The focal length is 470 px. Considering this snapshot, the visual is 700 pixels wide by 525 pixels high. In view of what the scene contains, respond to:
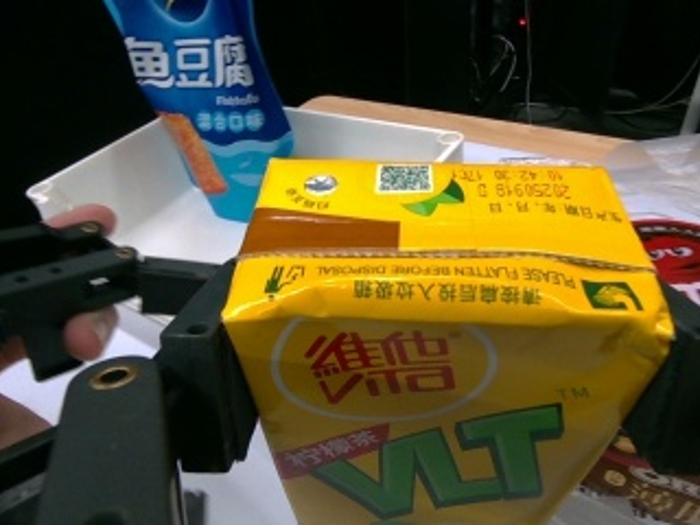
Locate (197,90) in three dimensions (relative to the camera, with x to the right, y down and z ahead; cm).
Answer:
(-11.7, -13.4, 37.4)

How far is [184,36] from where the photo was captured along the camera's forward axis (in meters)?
0.363

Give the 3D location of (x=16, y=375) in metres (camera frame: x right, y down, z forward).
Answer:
(-0.235, 0.080, 0.346)

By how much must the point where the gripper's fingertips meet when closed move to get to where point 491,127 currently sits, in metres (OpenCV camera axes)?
(0.147, -0.159, 0.424)

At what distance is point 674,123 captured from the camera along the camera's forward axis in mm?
1593

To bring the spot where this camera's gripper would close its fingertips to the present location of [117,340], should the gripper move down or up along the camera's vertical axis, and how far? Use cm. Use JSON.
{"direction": "down", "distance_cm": 5.3}

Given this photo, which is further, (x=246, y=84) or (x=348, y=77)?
(x=348, y=77)

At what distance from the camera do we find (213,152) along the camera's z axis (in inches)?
15.49

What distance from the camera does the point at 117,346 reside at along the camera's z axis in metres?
0.350

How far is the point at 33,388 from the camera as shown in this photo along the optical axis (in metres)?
0.334

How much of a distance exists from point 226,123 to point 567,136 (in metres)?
0.355

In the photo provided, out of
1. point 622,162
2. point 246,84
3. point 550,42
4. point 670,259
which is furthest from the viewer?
point 550,42

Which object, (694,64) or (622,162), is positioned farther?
(694,64)

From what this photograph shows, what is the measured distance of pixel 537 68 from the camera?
1.790 metres

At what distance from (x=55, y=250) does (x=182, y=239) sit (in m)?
0.235

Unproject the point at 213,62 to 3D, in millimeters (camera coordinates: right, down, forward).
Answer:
(-102, -151, 361)

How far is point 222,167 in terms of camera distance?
40.2 cm

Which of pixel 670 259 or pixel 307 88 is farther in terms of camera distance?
pixel 307 88

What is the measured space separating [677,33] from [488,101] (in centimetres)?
63.8

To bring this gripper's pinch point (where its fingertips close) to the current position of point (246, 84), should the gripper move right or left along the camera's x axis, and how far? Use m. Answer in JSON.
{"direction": "left", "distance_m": 0.092}

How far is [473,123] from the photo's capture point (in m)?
0.546

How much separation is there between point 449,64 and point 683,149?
1.393 m

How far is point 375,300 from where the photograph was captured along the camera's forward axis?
2.43 inches

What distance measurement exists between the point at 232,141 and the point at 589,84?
1.507 m

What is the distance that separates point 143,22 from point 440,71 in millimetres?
1248

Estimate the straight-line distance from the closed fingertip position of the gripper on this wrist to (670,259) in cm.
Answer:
10.1

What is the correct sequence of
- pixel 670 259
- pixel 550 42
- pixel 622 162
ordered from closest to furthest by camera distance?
pixel 670 259 → pixel 622 162 → pixel 550 42
